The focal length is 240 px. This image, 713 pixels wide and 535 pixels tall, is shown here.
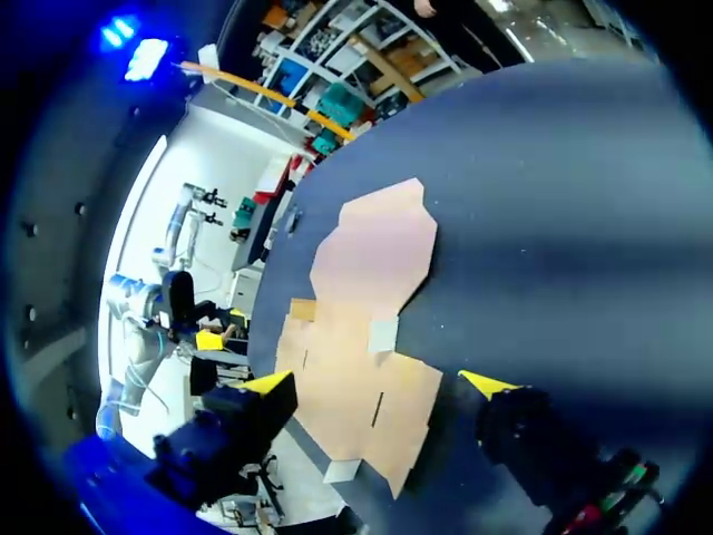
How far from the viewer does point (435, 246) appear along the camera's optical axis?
24.2 centimetres

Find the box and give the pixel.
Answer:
(368, 323)

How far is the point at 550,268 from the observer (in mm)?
145

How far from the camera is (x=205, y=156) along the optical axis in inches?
89.31

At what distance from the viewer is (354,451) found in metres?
0.23

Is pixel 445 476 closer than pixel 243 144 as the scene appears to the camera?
Yes

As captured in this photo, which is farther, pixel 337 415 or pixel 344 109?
pixel 344 109

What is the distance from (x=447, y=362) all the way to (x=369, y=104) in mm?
2988

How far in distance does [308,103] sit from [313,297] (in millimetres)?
2974

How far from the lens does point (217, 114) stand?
2.08 meters

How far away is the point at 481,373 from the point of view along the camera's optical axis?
16.7 cm

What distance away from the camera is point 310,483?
1506 mm

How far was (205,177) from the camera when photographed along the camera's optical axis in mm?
2337

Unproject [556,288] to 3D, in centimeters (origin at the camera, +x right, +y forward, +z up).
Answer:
(14.0, 13.8, -0.1)

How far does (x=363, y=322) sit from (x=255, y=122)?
3664mm

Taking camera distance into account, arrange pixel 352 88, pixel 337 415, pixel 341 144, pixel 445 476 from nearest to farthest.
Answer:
1. pixel 445 476
2. pixel 337 415
3. pixel 352 88
4. pixel 341 144

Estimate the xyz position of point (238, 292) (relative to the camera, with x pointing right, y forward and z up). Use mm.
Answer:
(-1620, 2497, -77)

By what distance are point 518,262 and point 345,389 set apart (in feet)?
0.82
